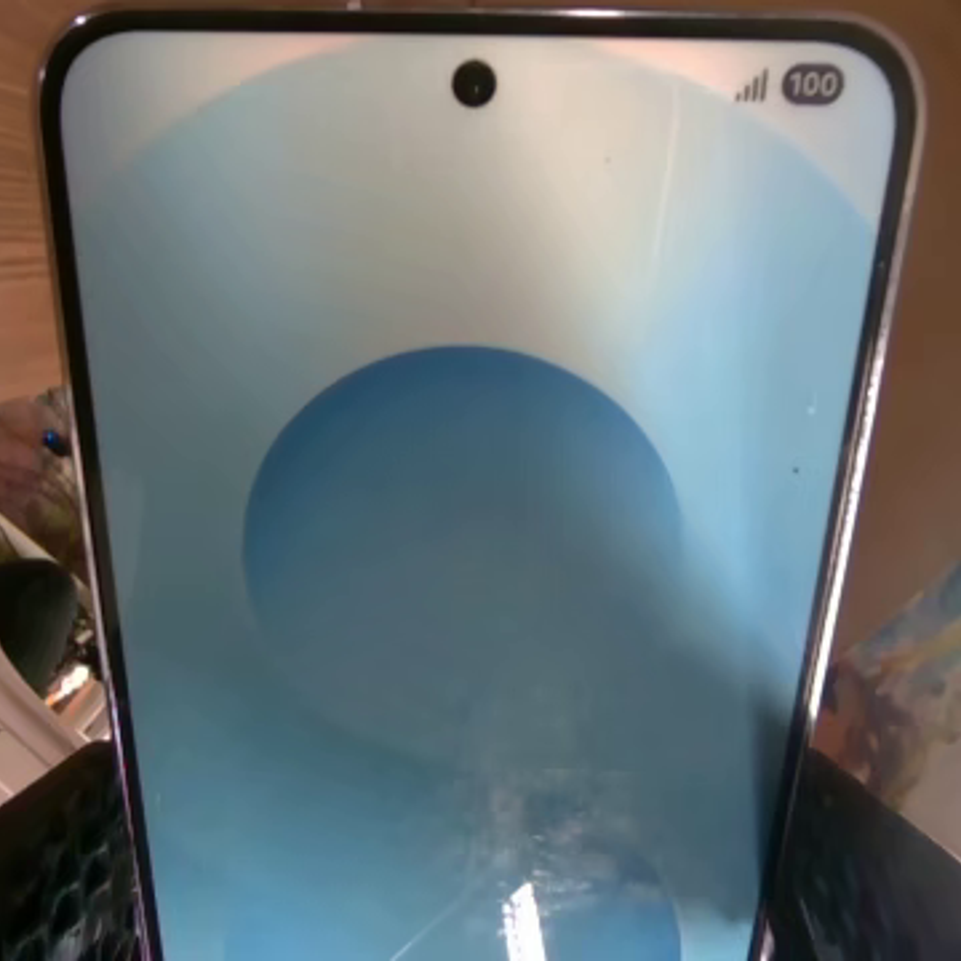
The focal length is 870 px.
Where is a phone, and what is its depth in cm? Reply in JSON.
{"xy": [481, 249], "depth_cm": 7.4}
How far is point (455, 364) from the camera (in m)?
0.08
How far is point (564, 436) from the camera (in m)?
0.08
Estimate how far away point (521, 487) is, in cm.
8.0
